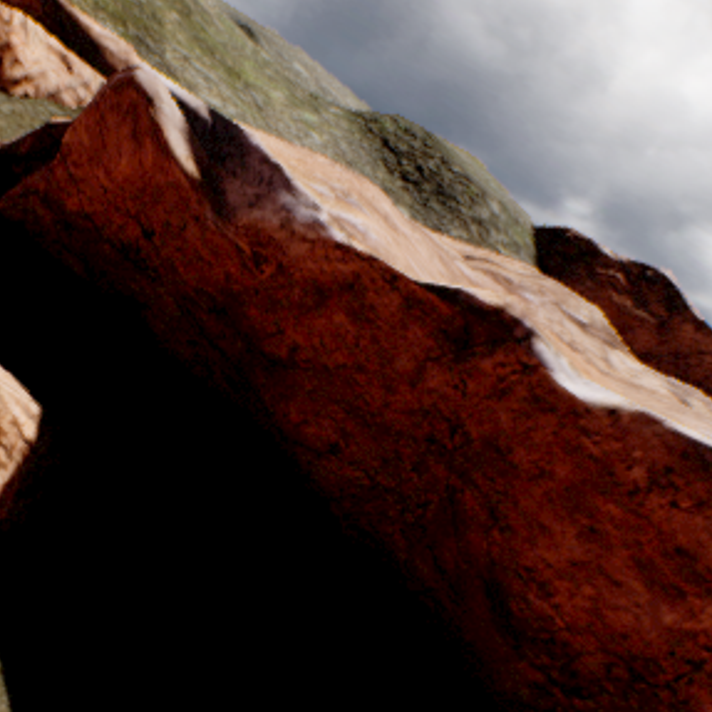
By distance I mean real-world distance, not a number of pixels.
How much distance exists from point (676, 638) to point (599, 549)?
1.88 m

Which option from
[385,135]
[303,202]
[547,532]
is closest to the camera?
[547,532]

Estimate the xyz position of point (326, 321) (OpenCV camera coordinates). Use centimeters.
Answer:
(-74, -66, 1747)

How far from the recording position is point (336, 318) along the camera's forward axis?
56.9 ft

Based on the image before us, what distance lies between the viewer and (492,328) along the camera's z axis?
1588 centimetres

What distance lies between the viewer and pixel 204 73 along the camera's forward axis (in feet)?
155

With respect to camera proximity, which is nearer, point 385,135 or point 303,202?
point 303,202

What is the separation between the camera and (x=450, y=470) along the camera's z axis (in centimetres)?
1703

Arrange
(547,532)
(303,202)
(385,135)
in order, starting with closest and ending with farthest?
(547,532) → (303,202) → (385,135)

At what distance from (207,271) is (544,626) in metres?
10.5

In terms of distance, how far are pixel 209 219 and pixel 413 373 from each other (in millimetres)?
5819

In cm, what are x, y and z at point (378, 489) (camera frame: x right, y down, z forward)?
(44, 314, 1840)

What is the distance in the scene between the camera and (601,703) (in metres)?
15.7

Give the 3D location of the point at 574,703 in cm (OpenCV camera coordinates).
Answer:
(424, 694, 1603)

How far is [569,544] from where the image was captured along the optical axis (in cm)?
1498

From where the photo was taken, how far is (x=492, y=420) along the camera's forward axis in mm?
15819

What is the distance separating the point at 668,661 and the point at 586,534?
251 centimetres

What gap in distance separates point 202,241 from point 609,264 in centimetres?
4993

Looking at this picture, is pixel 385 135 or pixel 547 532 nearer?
pixel 547 532

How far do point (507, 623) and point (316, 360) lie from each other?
683 centimetres

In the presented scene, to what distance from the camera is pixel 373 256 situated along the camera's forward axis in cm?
1653

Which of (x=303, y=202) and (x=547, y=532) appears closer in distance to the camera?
(x=547, y=532)

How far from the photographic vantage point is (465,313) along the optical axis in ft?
52.4
